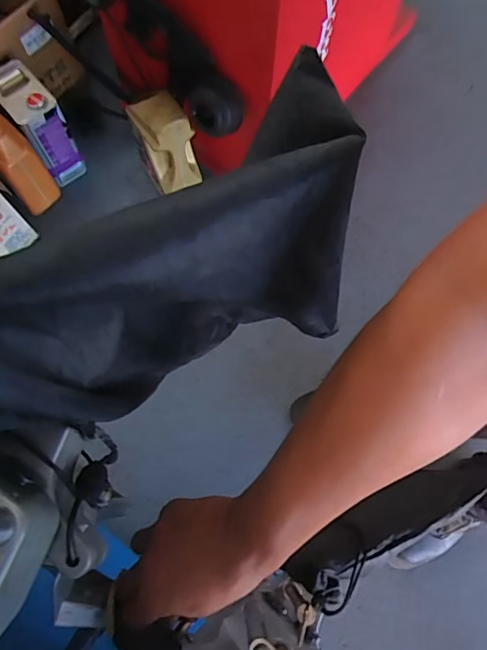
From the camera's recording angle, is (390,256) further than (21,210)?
Yes

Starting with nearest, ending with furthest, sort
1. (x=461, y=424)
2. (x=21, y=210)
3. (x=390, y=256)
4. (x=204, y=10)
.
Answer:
1. (x=461, y=424)
2. (x=204, y=10)
3. (x=21, y=210)
4. (x=390, y=256)

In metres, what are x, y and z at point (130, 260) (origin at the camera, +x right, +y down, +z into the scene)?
(-0.056, -0.032, 0.229)

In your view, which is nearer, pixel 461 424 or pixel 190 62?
pixel 461 424

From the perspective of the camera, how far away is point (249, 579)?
1.148 ft

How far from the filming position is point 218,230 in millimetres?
246

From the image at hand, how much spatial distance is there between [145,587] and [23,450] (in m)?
0.162

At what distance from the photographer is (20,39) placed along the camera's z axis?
113.9 cm

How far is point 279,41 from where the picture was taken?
3.413 feet

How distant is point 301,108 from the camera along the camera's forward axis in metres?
0.273

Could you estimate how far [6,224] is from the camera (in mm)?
1114

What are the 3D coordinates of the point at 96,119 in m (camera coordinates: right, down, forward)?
(-0.443, -0.622, 1.402)

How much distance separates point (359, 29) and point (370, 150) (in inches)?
11.84

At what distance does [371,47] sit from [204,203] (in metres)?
1.286

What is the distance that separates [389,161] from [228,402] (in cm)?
82.5

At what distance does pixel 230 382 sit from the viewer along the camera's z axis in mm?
1098

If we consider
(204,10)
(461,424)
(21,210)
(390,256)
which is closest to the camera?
(461,424)

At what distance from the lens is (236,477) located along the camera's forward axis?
3.489 feet

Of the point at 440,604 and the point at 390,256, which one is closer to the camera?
the point at 440,604

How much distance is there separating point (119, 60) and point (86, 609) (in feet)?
4.350

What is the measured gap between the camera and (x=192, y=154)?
1.178m

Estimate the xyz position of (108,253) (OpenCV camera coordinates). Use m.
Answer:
(-0.066, -0.035, 0.226)

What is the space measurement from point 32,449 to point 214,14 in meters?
0.997
